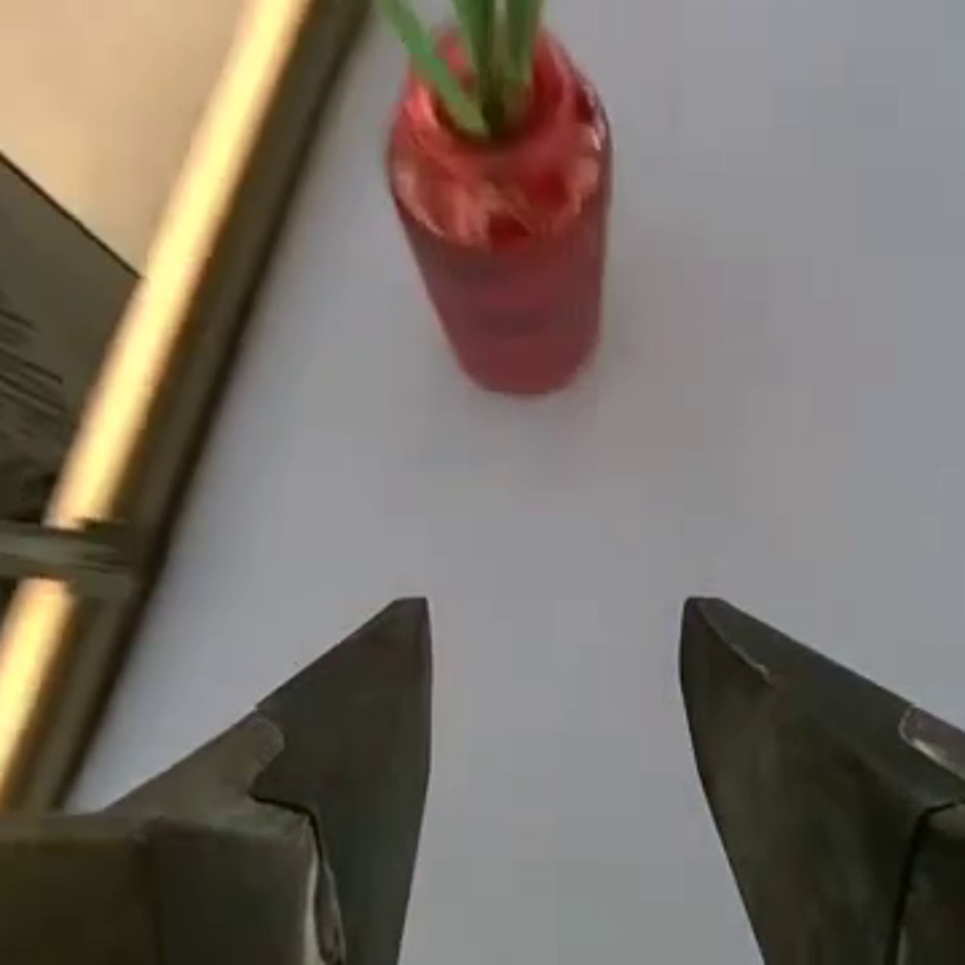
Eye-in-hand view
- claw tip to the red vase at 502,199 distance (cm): 11.1
